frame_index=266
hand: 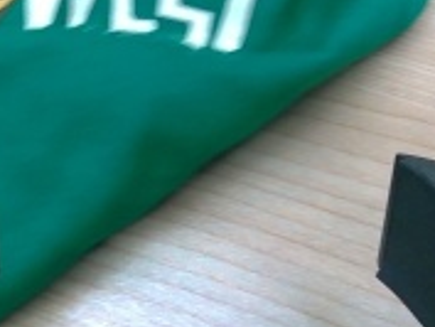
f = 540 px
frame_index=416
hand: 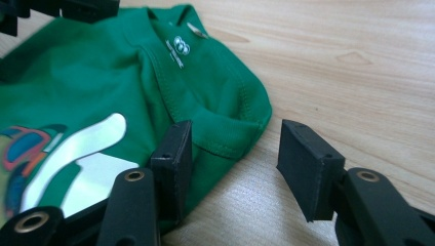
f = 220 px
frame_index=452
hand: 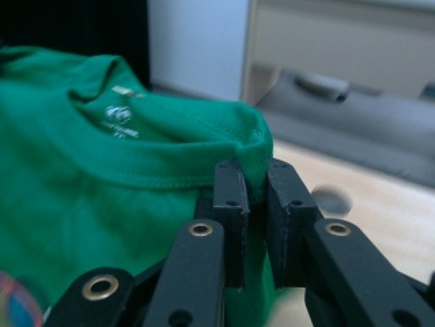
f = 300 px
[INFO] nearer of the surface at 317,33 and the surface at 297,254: The surface at 297,254.
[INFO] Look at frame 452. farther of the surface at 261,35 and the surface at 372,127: The surface at 372,127.
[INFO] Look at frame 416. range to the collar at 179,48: 6.6 in.
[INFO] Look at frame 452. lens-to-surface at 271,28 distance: 51.6 in.
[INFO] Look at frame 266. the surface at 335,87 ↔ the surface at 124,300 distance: 3.5 in.
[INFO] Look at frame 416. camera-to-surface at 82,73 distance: 6.9 in.
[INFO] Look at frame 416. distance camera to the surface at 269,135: 5.2 in.
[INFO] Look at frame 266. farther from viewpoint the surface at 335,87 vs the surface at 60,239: The surface at 335,87.
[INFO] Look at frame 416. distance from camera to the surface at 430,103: 4.9 in.
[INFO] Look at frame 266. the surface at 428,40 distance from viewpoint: 7.0 in.
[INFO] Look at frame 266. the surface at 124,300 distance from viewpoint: 5.0 in.
